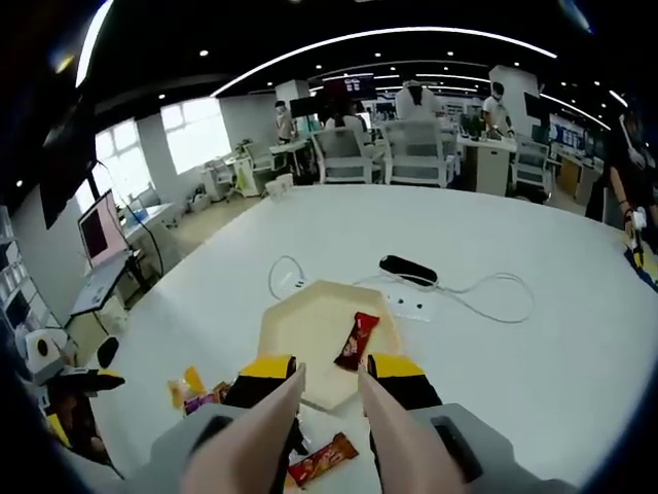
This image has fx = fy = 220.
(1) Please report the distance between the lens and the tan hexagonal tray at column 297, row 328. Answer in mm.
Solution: Its depth is about 332 mm.
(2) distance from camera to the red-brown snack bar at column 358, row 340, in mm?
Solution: I'd estimate 283 mm.
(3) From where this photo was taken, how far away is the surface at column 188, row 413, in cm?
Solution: I'd say 20.5 cm.
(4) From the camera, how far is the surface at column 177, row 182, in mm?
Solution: Estimated at 3695 mm.
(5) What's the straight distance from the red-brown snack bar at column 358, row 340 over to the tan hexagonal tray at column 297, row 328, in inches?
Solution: Roughly 4.1 in in a straight line.
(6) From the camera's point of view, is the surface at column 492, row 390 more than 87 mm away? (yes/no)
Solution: yes
